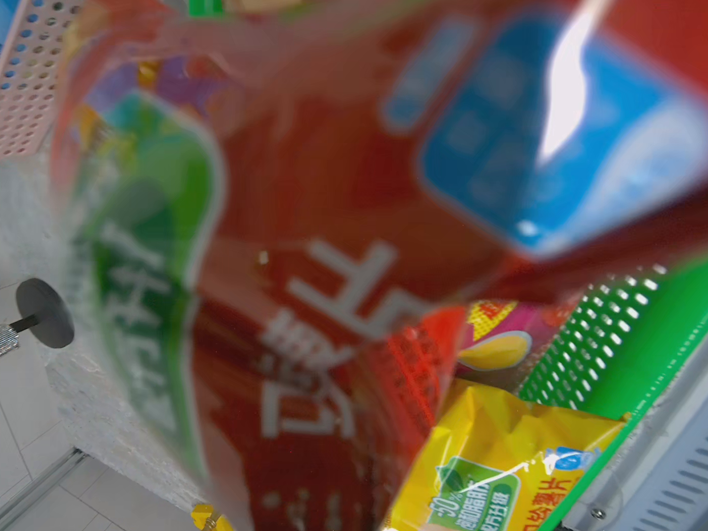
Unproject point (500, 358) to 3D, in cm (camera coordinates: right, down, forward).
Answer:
(8.1, 5.1, 21.1)

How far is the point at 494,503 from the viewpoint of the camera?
17.0 centimetres

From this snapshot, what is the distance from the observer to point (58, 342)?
47.1 cm

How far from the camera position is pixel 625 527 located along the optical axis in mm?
329

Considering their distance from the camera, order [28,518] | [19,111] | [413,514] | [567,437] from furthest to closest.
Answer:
[28,518], [19,111], [413,514], [567,437]

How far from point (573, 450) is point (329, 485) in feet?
0.54

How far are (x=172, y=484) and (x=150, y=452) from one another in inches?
2.71

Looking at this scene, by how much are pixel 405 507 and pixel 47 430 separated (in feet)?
2.61

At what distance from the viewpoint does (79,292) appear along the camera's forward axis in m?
0.05

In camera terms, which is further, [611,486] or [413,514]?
[611,486]

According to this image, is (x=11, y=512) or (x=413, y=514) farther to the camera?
(x=11, y=512)

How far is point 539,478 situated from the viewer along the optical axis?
0.17 m

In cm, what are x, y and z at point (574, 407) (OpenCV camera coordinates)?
(11.9, 7.3, 20.7)

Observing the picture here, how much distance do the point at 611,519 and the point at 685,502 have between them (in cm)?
5.3

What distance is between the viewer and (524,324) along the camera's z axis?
0.20 metres

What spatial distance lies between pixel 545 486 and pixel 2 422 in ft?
2.71

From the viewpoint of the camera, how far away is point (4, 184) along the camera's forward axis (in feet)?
1.28

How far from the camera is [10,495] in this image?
0.55 m

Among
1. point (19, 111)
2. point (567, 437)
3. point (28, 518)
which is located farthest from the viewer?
point (28, 518)

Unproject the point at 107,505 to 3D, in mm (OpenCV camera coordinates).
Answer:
(-452, 413, 544)

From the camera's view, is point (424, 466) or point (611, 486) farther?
point (611, 486)

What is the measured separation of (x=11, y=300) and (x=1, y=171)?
0.770 feet

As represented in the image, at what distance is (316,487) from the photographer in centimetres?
4.5
